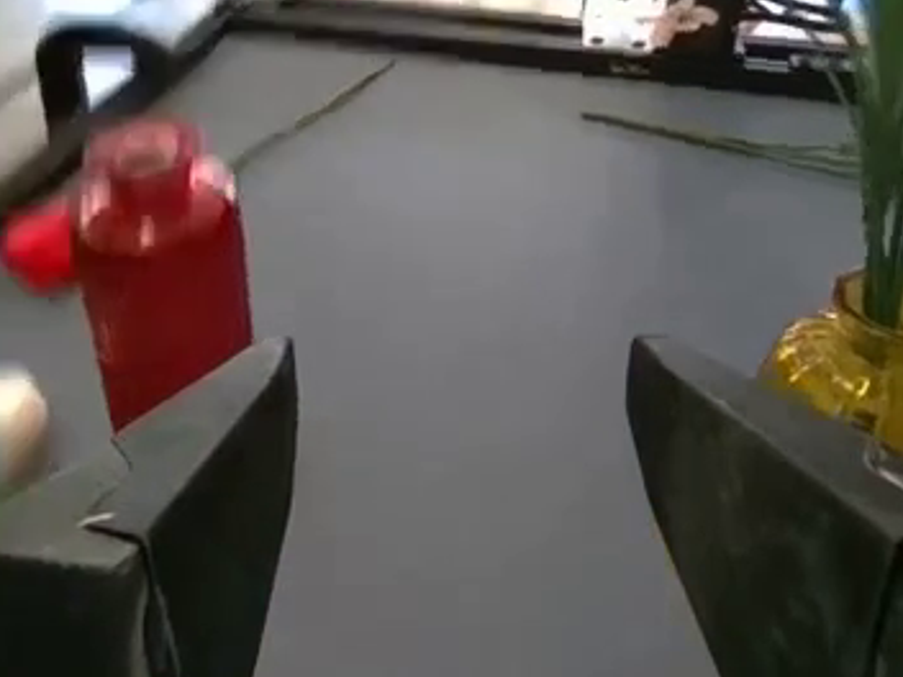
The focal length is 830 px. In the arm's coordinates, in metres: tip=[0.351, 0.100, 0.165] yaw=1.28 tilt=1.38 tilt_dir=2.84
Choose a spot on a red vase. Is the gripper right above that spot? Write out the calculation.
Red vase: pixel (165, 265)
Where the gripper would land: below the picture
Gap right in the picture ≈ -0.071 m
Gap up in the picture ≈ 0.116 m
Picture right, in the arm's axes = (cos(yaw), sin(yaw)) = (cos(1.28), sin(1.28)) = (0.287, 0.958)
Picture up, in the arm's axes = (-sin(yaw), cos(yaw)) = (-0.958, 0.287)
Move = gap right × picture right + gap up × picture up = -0.071 × (0.287, 0.958) + 0.116 × (-0.958, 0.287) = (-0.132, -0.035) m
New position = tip + move = (0.351, 0.100) + (-0.132, -0.035) = (0.219, 0.065) m
Length of the move = √((-0.132)² + (-0.035)²) = 0.137 m
Lined up (within 0.02 m)? 0.137 ≥ 0.02, so no
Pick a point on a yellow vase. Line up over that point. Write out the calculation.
Yellow vase: pixel (878, 367)
Where the gripper would land: below the picture
Gap right in the picture ≈ 0.126 m
Gap up in the picture ≈ 0.088 m
Picture right, in the arm's axes = (cos(yaw), sin(yaw)) = (cos(1.28), sin(1.28)) = (0.287, 0.958)
Picture up, in the arm's axes = (-sin(yaw), cos(yaw)) = (-0.958, 0.287)
Move = gap right × picture right + gap up × picture up = 0.126 × (0.287, 0.958) + 0.088 × (-0.958, 0.287) = (-0.048, 0.146) m
New position = tip + move = (0.351, 0.100) + (-0.048, 0.146) = (0.303, 0.246) m
Length of the move = √((-0.048)² + 0.146²) = 0.154 m
Lined up to begin with (within 0.02 m)? 0.154 ≥ 0.02, so no
